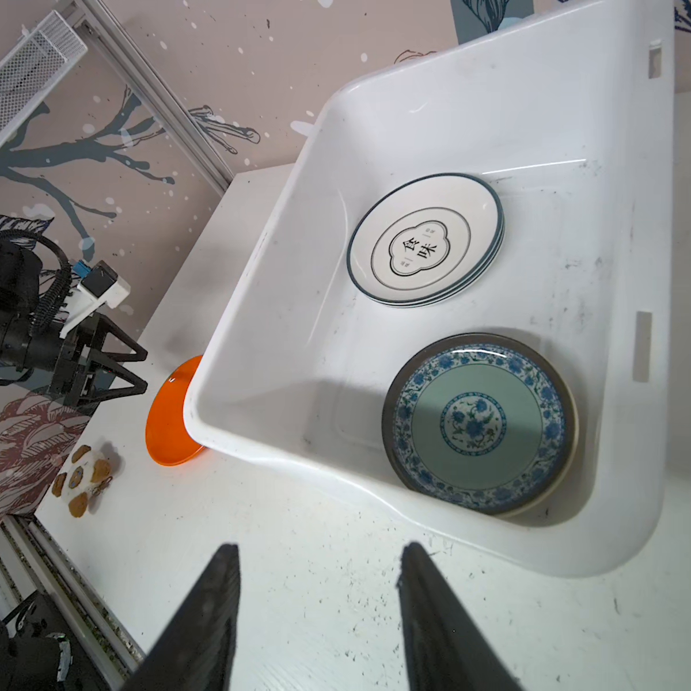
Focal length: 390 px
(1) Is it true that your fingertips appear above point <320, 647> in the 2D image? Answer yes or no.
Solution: Yes
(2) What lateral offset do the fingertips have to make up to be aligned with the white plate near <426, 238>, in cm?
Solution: Right: 13.3 cm
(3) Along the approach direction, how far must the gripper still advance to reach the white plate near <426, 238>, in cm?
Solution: 40.0 cm
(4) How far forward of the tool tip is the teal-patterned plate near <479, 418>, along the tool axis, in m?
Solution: 0.210 m
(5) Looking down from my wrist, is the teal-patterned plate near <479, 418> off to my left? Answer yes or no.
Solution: No
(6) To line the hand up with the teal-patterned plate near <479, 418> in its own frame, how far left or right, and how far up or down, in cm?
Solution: Right: 14.3 cm, down: 12.2 cm
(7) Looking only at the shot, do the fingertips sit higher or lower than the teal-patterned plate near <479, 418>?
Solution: Lower
